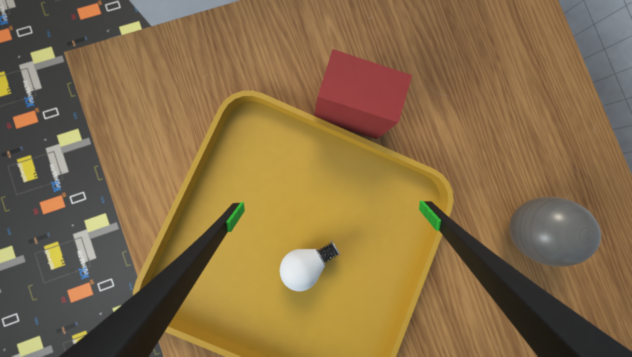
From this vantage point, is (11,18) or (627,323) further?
(11,18)

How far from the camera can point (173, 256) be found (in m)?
0.26

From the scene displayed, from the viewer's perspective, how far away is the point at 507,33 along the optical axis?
297 millimetres

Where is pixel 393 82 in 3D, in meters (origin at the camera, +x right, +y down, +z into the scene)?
(0.063, -0.078, 0.220)

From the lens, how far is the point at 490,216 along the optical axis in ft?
0.92

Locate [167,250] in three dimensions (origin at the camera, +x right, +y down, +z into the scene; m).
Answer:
(-0.140, 0.068, 0.256)

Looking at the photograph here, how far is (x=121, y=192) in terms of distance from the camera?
260 mm

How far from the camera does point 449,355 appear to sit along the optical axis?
0.27 m

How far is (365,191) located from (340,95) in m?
0.10

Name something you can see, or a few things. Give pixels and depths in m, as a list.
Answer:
- tray [288,210]: 0.266 m
- bulb [305,266]: 0.230 m
- block [361,95]: 0.217 m
- ball [554,231]: 0.226 m

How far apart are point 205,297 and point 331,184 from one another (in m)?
0.16

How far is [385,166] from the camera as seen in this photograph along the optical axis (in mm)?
275

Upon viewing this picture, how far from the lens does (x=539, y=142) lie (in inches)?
11.43

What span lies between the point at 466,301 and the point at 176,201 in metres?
0.30

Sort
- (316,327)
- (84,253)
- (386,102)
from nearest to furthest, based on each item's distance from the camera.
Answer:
1. (386,102)
2. (316,327)
3. (84,253)

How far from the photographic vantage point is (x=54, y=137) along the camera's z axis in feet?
3.17

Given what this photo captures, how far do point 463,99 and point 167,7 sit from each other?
2.010 ft

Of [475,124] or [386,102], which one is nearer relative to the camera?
[386,102]
